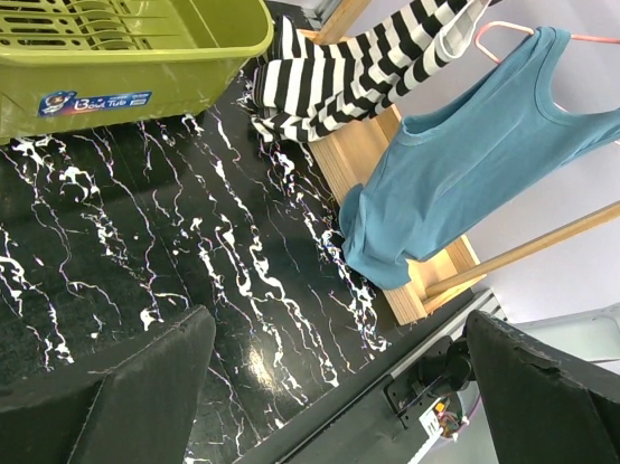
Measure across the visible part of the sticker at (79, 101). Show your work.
True size ≈ 11.6 cm
Edge pixels: (41, 105), (151, 95)
Size in the image = √((151 − 41)² + (105 − 95)²) = 110 px
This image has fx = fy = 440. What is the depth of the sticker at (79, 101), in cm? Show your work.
Distance = focal length × true size ÷ size in the image = 440 × 11.6 ÷ 110 = 46.4 cm
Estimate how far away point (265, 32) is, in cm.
56.3
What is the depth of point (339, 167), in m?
0.76
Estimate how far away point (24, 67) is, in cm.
37.0
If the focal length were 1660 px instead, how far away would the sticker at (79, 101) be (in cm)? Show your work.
Distance = focal length × true size ÷ size in the image = 1660 × 11.6 ÷ 110 = 175.1 cm
